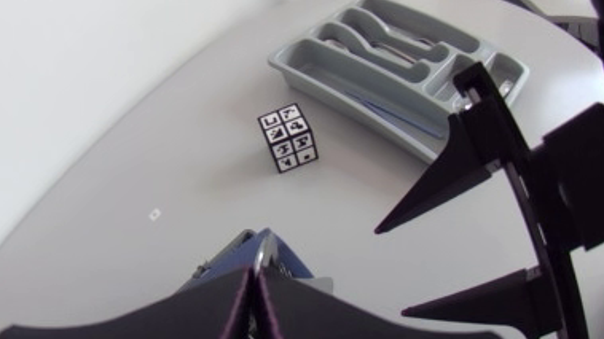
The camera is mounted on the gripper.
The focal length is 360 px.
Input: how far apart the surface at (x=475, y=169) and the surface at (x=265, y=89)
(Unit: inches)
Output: The 3D distance between the surface at (x=475, y=169) and the surface at (x=265, y=89) comes to 20.0 inches.
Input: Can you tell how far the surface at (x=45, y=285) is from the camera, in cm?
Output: Seen from the camera, the surface at (x=45, y=285) lies at a depth of 45.7 centimetres.
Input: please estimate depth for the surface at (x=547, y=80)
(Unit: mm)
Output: The surface at (x=547, y=80) has a depth from the camera of 526 millimetres.
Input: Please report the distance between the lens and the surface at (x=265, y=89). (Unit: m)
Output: The z-distance from the camera to the surface at (x=265, y=89) is 0.628 metres.
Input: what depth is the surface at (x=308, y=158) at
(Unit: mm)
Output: From the viewpoint of this photo, the surface at (x=308, y=158) is 504 millimetres away.
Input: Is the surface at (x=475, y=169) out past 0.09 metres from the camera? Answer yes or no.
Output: yes
